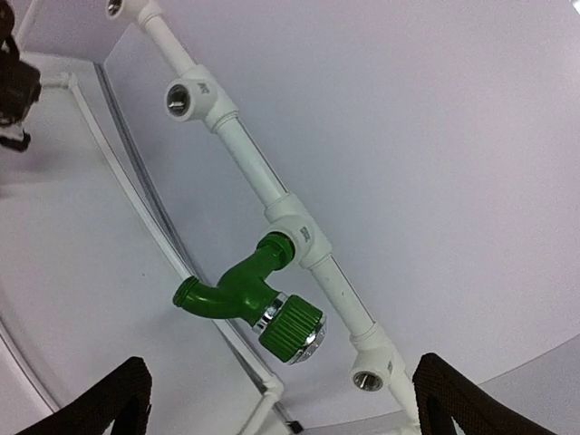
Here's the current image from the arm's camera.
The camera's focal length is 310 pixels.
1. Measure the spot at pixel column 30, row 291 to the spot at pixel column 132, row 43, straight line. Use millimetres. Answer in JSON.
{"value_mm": 673}
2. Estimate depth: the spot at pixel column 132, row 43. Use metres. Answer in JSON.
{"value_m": 0.688}
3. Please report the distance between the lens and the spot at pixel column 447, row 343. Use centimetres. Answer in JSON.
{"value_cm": 46.7}
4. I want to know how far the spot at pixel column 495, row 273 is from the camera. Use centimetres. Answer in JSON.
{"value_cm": 41.7}
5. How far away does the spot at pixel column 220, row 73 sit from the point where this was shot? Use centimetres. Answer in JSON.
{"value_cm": 58.1}
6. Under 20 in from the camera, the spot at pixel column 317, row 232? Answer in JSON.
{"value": true}
